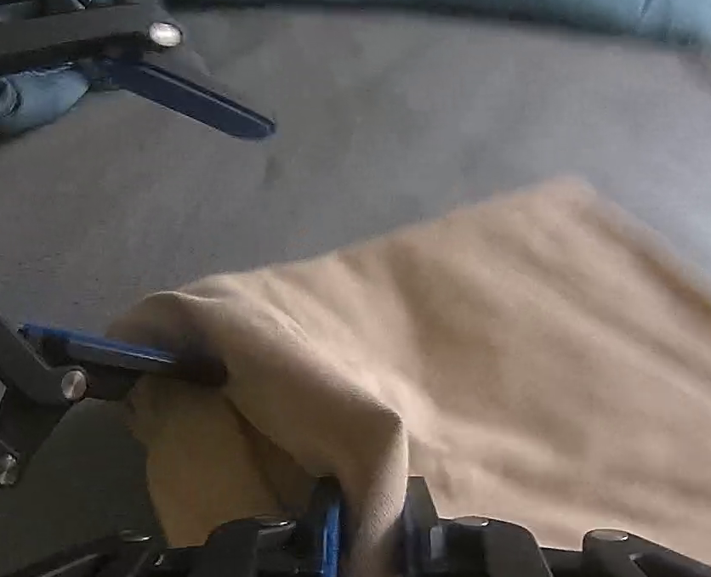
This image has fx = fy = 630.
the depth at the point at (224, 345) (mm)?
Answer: Roughly 165 mm from the viewpoint.
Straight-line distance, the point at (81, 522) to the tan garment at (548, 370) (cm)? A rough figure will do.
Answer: It comes to 18 cm.
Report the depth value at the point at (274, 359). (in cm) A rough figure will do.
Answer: 16 cm from the camera.
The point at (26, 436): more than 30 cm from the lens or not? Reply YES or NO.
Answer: NO
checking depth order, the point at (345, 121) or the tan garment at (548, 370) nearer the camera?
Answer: That's the tan garment at (548, 370).
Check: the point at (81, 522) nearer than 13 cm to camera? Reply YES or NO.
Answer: NO
